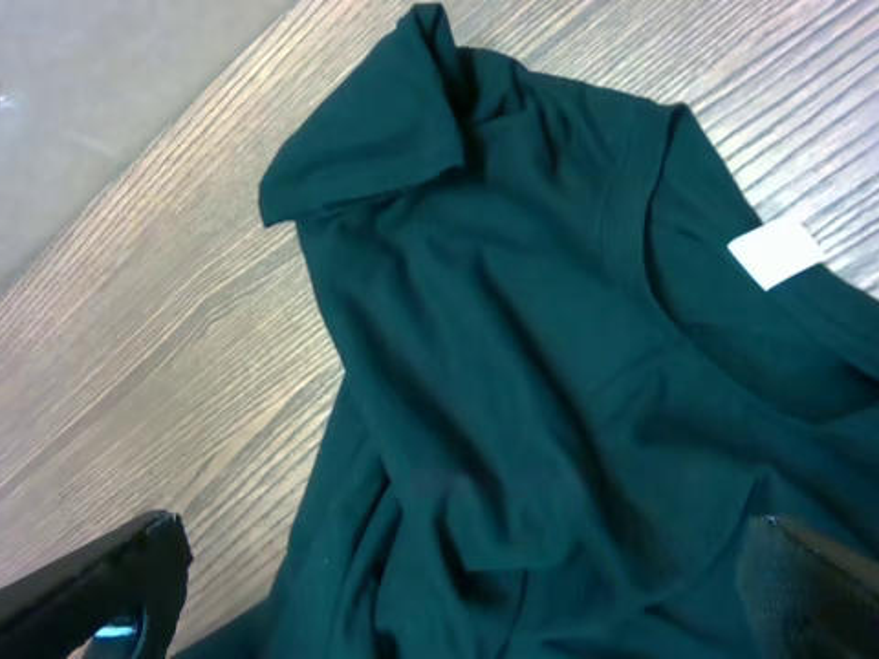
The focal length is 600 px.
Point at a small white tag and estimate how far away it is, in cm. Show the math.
Pixel: (775, 249)
Opposite edges: (743, 268), (808, 235)
Span in the image = √((808 − 743)² + (268 − 235)²) = 73 px
Physical span ≈ 3.3 cm
Distance = focal length × physical span ÷ span in the image = 600 × 3.3 ÷ 73 = 27.1 cm
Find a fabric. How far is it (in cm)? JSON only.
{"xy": [601, 403], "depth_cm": 30.9}
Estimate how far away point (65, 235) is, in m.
0.501
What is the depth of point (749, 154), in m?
0.300
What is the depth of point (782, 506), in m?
0.266
